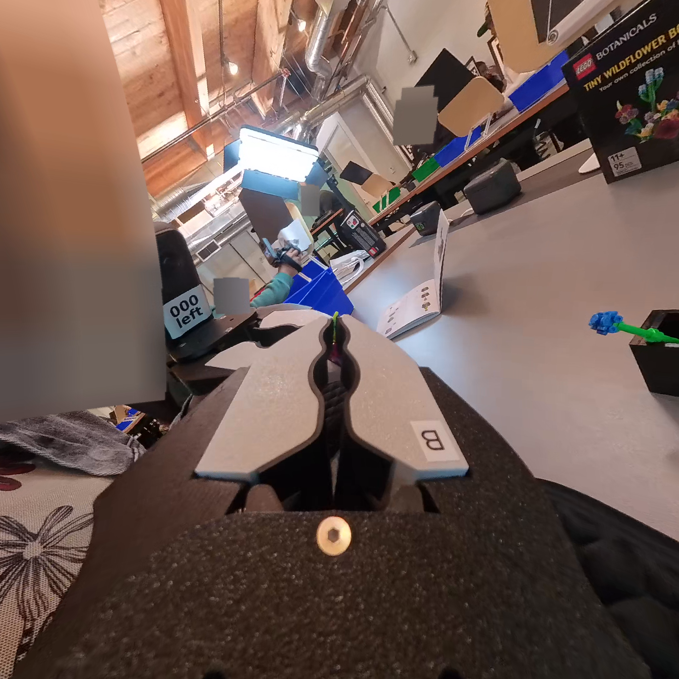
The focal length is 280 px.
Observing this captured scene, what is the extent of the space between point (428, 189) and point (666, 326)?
247.8 centimetres

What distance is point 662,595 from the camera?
0.08m

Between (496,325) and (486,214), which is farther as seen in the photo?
(486,214)

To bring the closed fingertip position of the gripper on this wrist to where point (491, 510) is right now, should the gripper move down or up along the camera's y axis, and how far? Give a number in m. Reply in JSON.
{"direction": "down", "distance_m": 0.043}

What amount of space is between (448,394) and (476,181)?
0.56 m

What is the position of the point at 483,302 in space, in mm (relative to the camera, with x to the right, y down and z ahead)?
(152, -39, 301)

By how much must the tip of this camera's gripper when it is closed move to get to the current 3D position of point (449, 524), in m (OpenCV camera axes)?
(0.022, 0.042, -0.093)

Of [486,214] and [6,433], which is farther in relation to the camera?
[486,214]

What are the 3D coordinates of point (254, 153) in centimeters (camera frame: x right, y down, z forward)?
(-30.7, -67.1, 102.7)

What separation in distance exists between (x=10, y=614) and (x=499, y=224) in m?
0.59

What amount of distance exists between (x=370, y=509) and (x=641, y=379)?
16.8cm

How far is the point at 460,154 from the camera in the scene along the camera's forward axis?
2.04m

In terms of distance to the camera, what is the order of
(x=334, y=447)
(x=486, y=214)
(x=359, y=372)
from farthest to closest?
(x=486, y=214) → (x=334, y=447) → (x=359, y=372)

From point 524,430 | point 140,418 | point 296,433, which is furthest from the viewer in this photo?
point 140,418

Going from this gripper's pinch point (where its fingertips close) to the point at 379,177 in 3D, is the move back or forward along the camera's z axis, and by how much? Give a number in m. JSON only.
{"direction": "forward", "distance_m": 2.536}

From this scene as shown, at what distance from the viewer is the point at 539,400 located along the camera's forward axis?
0.17 meters

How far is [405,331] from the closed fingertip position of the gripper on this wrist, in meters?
0.24

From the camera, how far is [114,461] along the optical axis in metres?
0.21

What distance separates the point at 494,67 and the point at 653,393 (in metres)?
4.55

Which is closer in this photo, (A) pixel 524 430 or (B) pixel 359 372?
(B) pixel 359 372

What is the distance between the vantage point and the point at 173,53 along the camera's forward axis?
3.13 meters

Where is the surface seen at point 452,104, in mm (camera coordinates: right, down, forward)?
(677, -1409, 1711)

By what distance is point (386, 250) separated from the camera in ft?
2.82

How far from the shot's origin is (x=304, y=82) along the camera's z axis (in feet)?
15.46

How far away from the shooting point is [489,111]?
1667mm

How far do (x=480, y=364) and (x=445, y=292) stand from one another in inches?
6.83

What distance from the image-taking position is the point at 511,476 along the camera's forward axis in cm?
6.4
